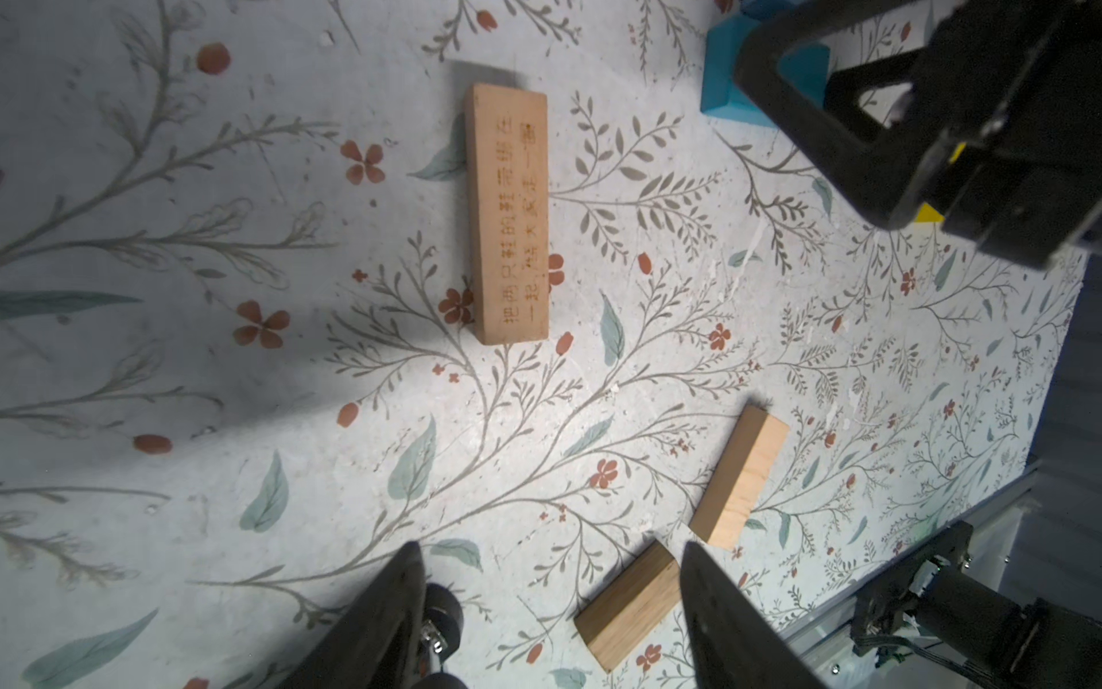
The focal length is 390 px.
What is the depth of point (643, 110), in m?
0.150
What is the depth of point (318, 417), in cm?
12.5
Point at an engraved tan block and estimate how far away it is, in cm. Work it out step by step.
Position in the image: (510, 215)
Endpoints: (467, 214), (548, 212)
Size in the image = sqrt((548 - 467)^2 + (214 - 212)^2) = 81 px
Physical size: about 2.6 cm
Depth = focal length * physical size / size in the image = 390 * 2.6 / 81 = 12.5 cm
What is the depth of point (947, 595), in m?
0.353
